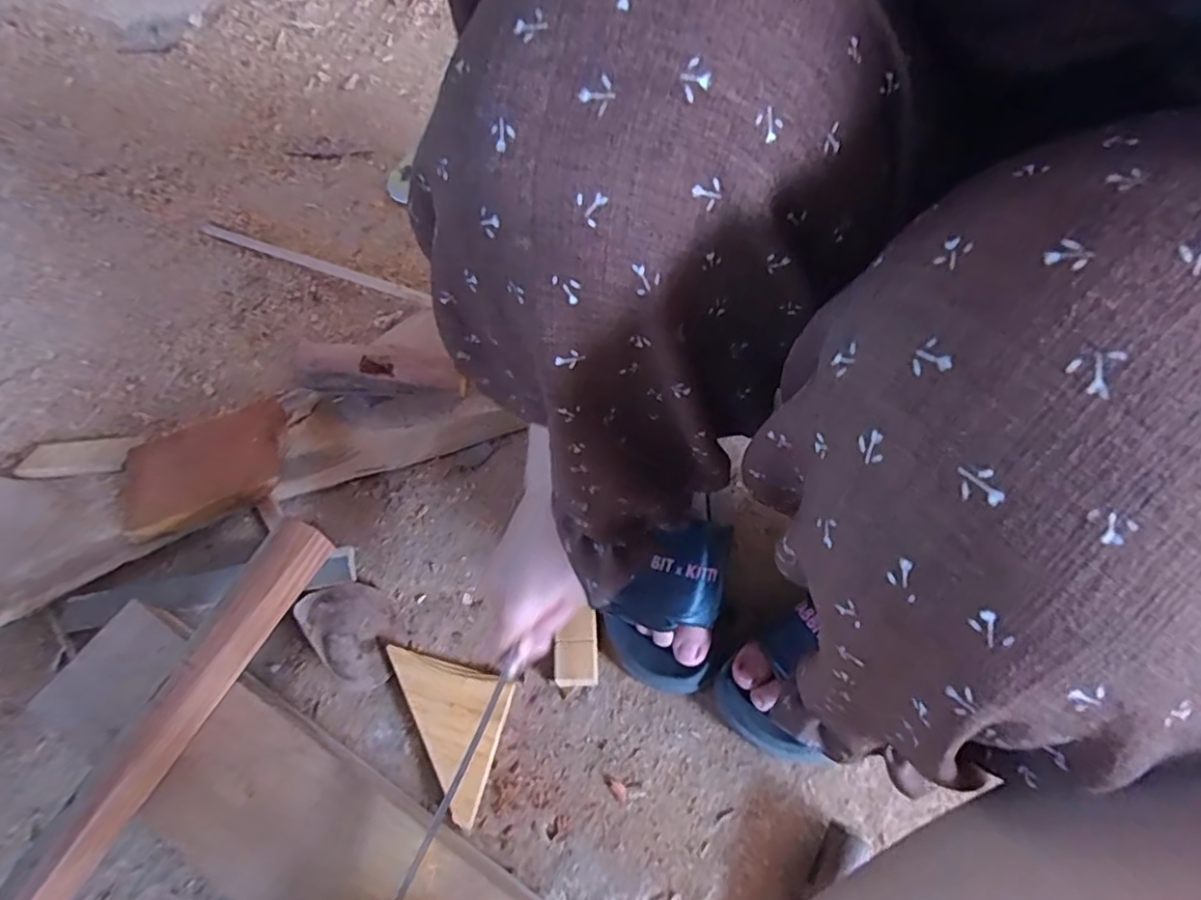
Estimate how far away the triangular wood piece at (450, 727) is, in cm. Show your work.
Endpoints: (513, 682), (466, 832)
True span ≈ 12.5 cm
Apparent span = sqrt((513 - 466)^2 + (832 - 682)^2) = 157 px
Focal length ≈ 630 px
Distance from the camera = focal length * true span / apparent span = 630 * 12.5 / 157 = 50.2 cm
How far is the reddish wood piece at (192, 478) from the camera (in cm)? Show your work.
Endpoints: (118, 491), (286, 426)
True span ≈ 17.3 cm
Apparent span = sqrt((286 - 118)^2 + (491 - 426)^2) = 180 px
Distance from the camera = focal length * true span / apparent span = 630 * 17.3 / 180 = 60.5 cm
